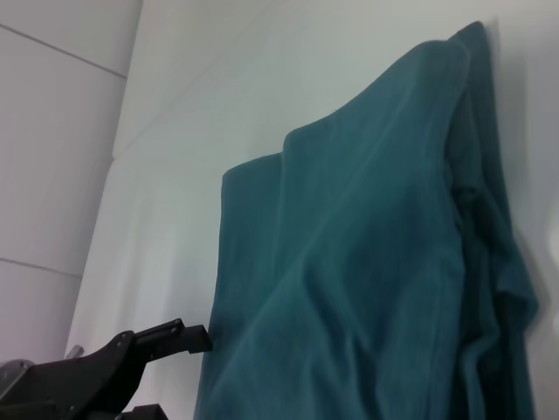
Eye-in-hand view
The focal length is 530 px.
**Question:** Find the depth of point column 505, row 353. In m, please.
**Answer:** I'd estimate 0.22 metres.

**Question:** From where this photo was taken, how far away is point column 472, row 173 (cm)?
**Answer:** Somewhere near 25 centimetres.

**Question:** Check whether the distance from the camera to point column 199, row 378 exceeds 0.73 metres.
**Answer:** no

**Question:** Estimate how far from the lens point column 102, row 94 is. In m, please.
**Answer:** Approximately 1.02 metres.

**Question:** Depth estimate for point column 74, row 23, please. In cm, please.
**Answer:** Roughly 101 centimetres.

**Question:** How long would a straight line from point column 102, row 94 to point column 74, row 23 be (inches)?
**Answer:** They're about 6 inches apart.

